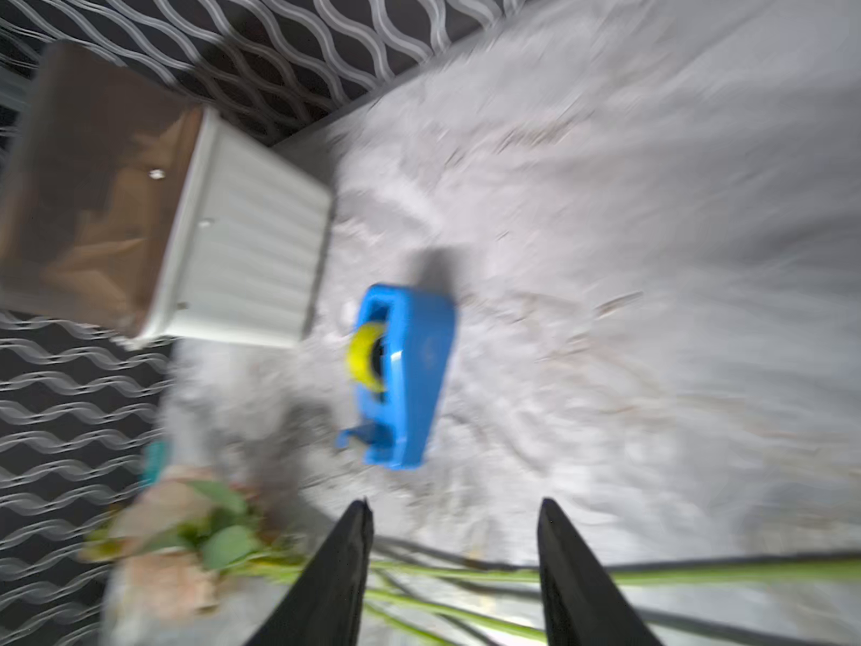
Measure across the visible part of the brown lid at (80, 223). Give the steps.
Physical size ≈ 17.2 cm
Edge pixels: (52, 315), (128, 69)
Size in the image = √((128 − 52)² + (315 − 69)²) = 257 px
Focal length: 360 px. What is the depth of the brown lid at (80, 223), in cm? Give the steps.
Distance = focal length × physical size / size in the image = 360 × 17.2 / 257 = 24.1 cm
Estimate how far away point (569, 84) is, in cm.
24.4
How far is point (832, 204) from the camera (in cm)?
15.3
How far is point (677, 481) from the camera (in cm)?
16.7
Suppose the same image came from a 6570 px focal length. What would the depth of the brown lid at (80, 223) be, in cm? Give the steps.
Distance = focal length × physical size / size in the image = 6570 × 17.2 / 257 = 439.7 cm
